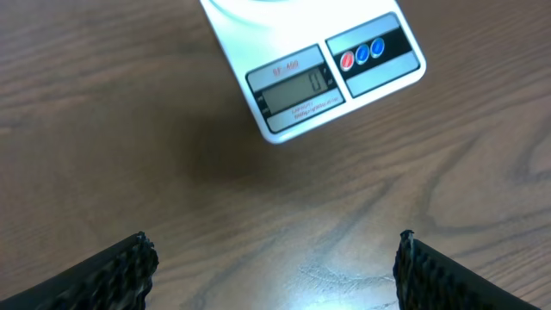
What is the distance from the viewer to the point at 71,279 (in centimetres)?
6.5

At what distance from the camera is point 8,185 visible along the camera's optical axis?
0.231 meters

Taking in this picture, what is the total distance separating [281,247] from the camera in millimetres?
222

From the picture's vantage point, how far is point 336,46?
0.233 m

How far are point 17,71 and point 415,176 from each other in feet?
1.192

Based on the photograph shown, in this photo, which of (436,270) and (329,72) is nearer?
(436,270)

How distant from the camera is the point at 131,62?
0.827ft

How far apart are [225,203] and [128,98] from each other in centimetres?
12.7

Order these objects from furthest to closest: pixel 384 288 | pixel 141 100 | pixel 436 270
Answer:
1. pixel 141 100
2. pixel 384 288
3. pixel 436 270

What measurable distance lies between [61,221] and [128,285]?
0.625 ft

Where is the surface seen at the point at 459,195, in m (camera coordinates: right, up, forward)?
(0.150, -0.033, 0.229)

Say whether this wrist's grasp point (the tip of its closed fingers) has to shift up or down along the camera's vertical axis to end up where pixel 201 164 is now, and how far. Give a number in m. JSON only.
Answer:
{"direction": "up", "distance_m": 0.026}

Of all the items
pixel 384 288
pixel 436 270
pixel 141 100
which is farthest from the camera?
pixel 141 100

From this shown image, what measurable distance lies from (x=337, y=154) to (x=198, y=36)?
0.165m

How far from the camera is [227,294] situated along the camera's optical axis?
21.6 cm

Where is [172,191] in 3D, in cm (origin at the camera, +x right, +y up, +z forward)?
(-8.7, -3.0, 23.0)

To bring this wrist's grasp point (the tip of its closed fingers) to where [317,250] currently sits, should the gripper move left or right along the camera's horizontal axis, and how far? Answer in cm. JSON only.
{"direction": "right", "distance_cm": 3.2}

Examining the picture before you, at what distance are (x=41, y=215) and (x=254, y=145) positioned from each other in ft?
0.601

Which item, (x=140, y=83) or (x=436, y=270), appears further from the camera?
(x=140, y=83)

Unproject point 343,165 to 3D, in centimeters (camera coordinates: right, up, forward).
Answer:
(5.4, -0.9, 23.4)

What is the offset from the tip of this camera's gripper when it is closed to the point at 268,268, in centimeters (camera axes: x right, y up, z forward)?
(-0.7, -5.5, 12.4)

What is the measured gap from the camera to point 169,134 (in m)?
0.239

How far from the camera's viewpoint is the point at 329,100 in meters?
0.229

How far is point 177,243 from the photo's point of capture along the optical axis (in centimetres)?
22.3

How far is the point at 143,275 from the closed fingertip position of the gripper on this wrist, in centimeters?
4.7

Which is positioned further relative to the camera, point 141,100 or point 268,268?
point 141,100

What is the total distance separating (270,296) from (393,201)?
0.404ft
